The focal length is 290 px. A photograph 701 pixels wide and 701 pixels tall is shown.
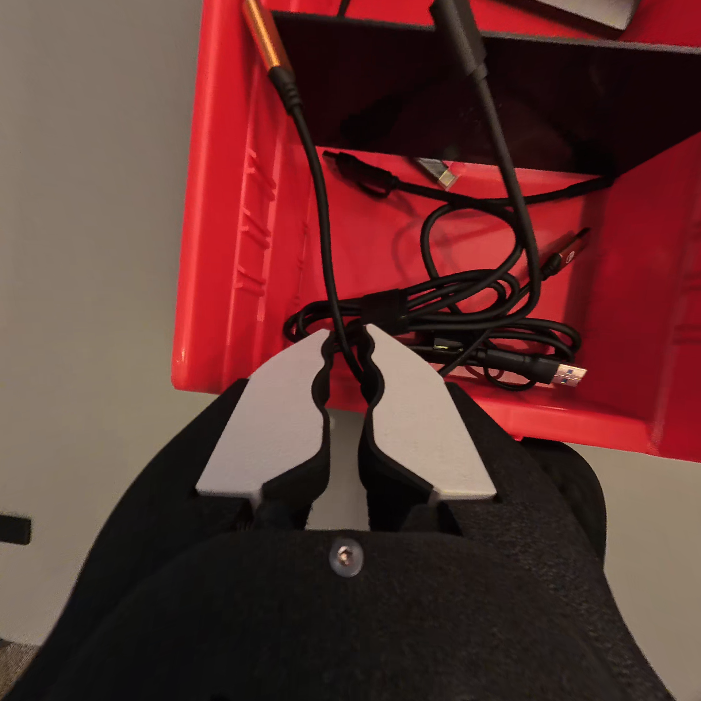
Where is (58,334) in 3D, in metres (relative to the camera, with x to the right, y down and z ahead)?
(-0.208, -0.011, 0.209)

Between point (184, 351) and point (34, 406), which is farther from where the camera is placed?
point (34, 406)

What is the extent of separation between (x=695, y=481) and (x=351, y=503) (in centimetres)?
21.9

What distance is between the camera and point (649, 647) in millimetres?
192

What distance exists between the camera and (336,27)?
4.14 inches

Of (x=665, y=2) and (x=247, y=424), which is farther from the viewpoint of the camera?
(x=665, y=2)

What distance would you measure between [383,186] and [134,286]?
0.179 meters

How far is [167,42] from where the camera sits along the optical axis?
194 millimetres

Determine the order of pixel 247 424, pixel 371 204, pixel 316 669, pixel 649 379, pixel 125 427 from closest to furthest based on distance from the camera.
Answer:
pixel 316 669 < pixel 247 424 < pixel 649 379 < pixel 371 204 < pixel 125 427

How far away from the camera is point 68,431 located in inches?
8.39

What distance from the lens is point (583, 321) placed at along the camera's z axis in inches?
7.22

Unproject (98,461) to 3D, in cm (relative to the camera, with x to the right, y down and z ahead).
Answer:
(-18.2, 8.0, 21.3)

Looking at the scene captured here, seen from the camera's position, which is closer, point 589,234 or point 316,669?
point 316,669

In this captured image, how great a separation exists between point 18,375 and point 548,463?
36.4 centimetres

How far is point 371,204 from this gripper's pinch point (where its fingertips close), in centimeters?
9.8

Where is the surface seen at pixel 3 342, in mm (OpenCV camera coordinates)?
(-251, -6, 213)

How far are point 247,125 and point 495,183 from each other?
0.483 ft

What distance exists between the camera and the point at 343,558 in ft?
0.170

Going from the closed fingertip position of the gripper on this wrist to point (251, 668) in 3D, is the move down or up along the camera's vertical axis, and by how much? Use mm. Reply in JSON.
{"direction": "down", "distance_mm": 50}

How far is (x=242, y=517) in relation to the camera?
61mm

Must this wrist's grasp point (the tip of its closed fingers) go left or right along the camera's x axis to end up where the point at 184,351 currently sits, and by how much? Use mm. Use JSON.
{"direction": "left", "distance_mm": 55}

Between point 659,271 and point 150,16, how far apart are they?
1.115 feet

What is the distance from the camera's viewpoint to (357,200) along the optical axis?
0.190 m

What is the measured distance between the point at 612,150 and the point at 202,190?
0.647 ft

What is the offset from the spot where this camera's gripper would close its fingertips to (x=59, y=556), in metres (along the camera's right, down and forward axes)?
(-0.215, 0.162, 0.075)

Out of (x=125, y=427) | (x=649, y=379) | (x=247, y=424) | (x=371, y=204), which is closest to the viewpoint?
(x=247, y=424)

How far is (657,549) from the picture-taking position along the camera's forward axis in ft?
0.621
